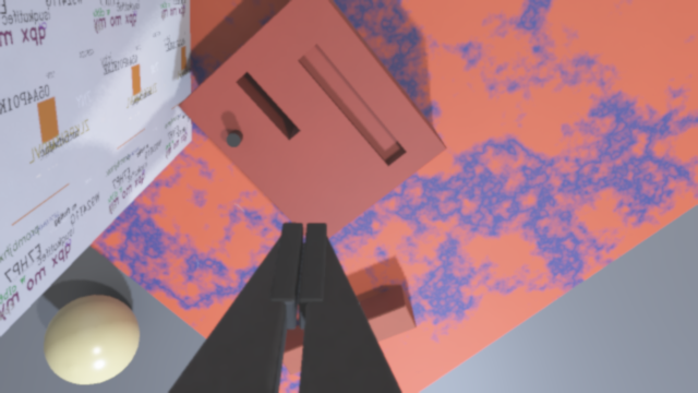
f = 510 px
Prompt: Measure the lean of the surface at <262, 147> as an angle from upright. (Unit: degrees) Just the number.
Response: 90

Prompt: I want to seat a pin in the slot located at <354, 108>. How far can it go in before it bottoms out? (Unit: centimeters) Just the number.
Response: 0.6

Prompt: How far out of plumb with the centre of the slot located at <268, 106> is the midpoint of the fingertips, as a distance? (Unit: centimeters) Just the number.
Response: 2.9

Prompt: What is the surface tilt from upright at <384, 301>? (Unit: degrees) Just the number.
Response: 0

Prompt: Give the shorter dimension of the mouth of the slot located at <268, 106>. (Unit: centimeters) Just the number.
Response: 0.8

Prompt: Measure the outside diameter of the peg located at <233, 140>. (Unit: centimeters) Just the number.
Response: 0.7

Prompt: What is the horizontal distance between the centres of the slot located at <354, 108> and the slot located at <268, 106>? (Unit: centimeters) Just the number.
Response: 4.4

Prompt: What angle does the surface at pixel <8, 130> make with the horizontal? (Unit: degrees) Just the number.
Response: 90

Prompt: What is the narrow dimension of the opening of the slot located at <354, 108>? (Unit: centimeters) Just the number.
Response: 1.3

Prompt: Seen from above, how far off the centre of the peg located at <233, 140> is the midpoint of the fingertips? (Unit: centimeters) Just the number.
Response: 4.6

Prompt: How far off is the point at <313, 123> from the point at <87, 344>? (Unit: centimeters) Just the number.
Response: 19.6

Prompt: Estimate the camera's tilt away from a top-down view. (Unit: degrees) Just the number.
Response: 23

